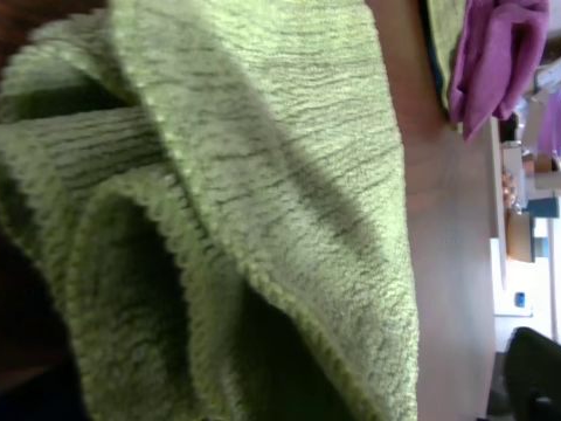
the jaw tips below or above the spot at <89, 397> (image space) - Above
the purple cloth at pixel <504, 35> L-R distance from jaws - 17.0 cm right
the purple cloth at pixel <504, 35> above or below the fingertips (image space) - Above
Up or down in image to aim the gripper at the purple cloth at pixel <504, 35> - Up
